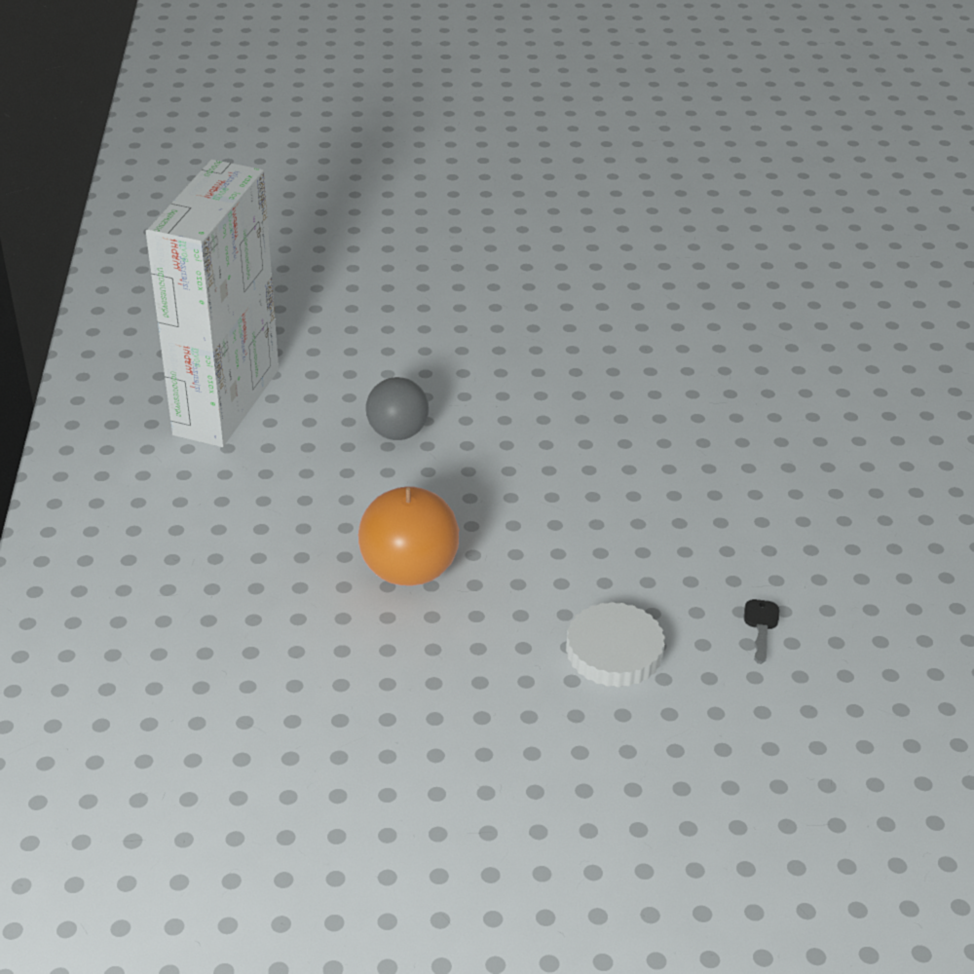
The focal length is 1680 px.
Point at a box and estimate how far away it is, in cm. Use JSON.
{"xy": [214, 300], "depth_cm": 106.6}
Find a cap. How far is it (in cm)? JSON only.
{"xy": [615, 644], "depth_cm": 99.0}
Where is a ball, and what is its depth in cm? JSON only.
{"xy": [396, 408], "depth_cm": 111.6}
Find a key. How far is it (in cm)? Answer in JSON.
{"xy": [762, 621], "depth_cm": 101.8}
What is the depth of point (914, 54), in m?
1.593
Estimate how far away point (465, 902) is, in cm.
86.7
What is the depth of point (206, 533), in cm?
107.2
